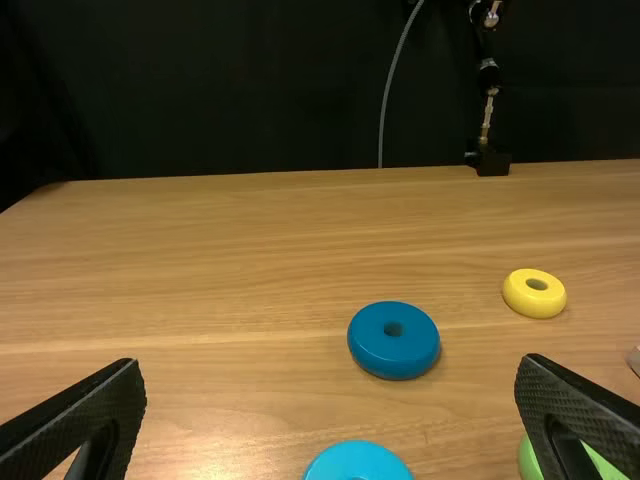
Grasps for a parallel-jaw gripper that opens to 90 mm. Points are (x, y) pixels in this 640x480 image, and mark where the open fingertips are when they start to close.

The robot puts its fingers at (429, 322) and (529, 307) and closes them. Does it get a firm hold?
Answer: No

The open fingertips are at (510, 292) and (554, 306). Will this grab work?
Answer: No

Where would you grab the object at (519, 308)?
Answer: [[489, 286], [578, 314]]

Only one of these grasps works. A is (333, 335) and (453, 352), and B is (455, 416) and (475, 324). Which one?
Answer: A

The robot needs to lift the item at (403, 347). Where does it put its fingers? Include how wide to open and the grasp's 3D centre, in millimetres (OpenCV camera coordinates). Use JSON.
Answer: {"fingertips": [[334, 337], [452, 353]], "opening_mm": 88, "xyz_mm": [51, 80, 291]}

